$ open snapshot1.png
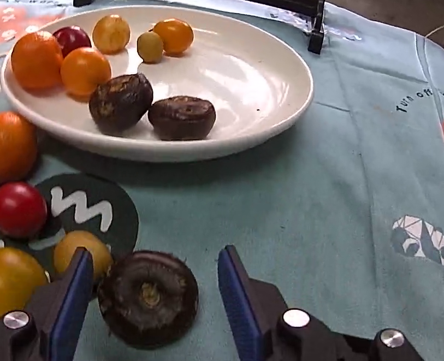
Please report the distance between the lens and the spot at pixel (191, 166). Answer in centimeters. 21.6 cm
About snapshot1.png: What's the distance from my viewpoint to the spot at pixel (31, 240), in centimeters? 15.8 cm
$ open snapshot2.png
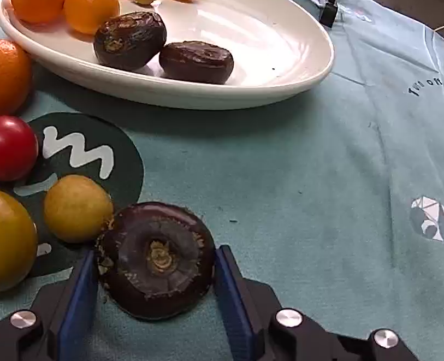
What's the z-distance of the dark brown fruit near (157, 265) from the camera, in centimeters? 11.1 cm
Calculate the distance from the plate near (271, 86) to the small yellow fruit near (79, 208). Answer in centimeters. 10.7 cm
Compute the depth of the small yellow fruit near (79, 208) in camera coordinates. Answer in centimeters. 11.4 cm
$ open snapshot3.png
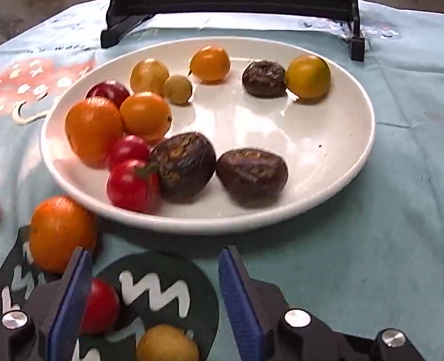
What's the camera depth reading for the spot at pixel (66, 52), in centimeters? 41.3 cm
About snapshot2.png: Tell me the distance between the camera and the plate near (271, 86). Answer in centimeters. 16.3 cm
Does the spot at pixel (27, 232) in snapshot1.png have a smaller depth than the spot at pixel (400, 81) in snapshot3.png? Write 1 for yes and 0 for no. 1
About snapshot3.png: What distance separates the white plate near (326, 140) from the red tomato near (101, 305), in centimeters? 19.0 cm
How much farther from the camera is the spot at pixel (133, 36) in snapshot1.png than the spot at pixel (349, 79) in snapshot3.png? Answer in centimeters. 6.2 cm
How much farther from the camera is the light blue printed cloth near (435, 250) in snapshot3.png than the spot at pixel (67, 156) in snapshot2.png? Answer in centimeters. 2.9 cm
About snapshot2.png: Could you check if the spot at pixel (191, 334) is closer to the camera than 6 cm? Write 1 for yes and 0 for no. 0
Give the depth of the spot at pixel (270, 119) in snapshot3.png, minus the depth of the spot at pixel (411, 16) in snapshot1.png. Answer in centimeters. -60.0 cm
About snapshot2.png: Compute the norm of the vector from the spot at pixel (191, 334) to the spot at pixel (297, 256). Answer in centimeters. 6.1 cm
